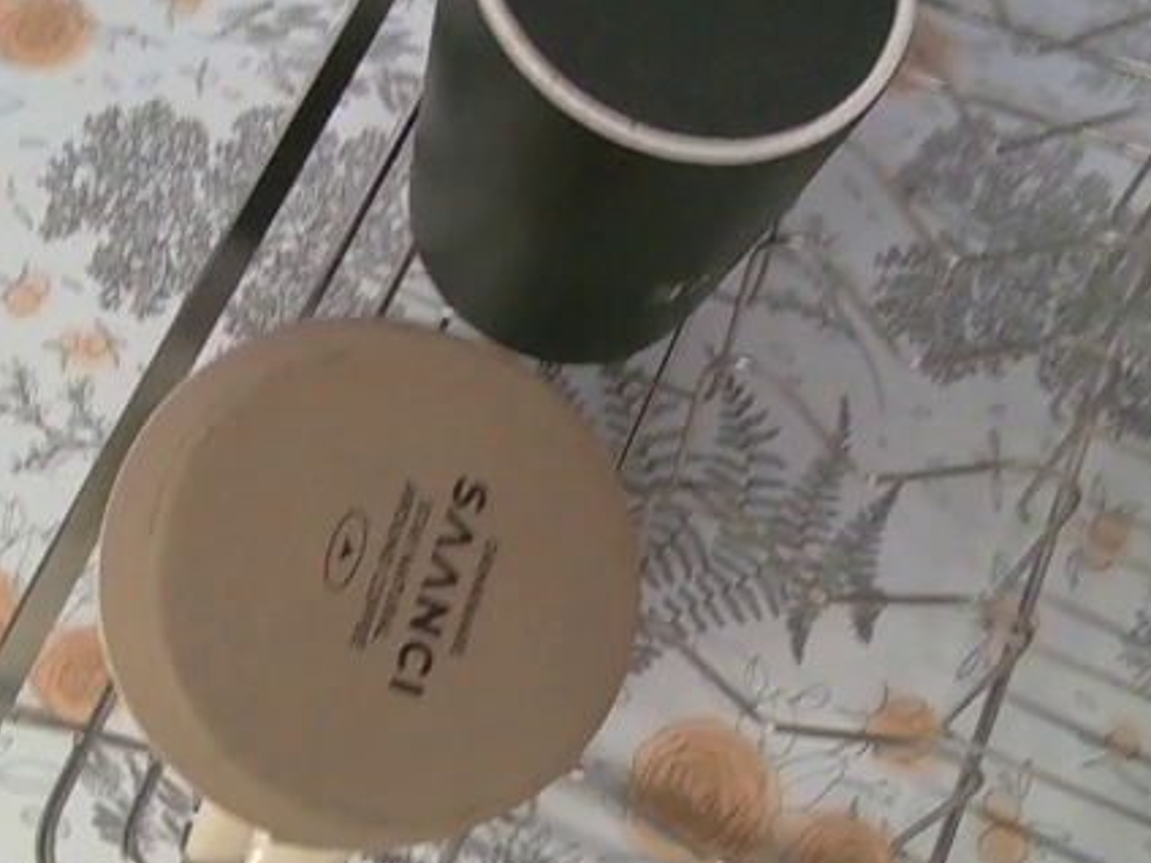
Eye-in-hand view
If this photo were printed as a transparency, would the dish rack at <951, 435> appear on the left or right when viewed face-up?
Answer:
right
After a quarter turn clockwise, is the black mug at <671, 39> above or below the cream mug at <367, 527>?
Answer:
below
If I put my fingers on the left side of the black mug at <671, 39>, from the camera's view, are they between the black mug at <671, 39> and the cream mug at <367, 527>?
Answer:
yes
